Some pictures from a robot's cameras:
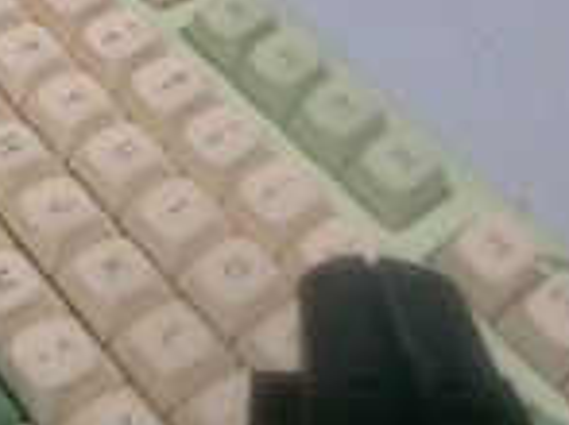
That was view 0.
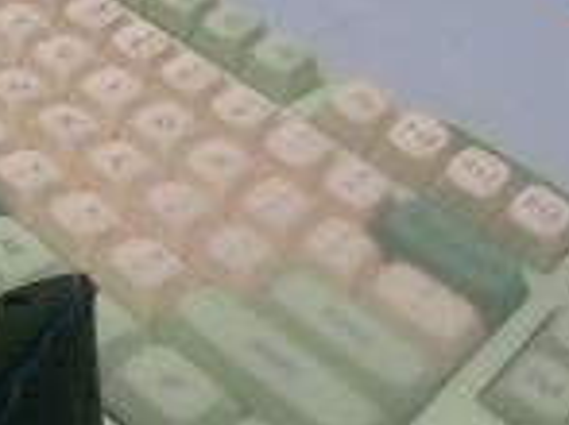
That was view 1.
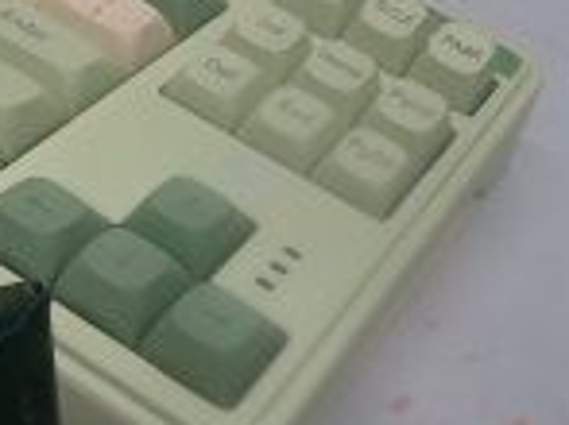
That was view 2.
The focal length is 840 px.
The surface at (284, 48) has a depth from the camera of 0.20 m.
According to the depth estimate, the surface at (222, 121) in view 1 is 0.22 m from the camera.
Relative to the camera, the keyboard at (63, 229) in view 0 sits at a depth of 0.17 m.
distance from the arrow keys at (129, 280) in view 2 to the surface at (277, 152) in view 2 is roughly 0.05 m
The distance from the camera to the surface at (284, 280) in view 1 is 0.18 m.
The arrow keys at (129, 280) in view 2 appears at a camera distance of 0.14 m.
